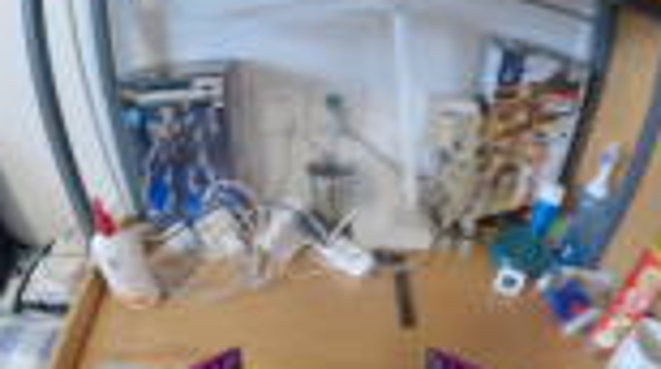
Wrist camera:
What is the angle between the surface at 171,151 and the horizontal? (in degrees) 90
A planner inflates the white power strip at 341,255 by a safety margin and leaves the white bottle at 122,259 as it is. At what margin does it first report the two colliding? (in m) 0.263
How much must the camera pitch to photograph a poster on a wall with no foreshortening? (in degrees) 34
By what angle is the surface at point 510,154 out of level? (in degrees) 88
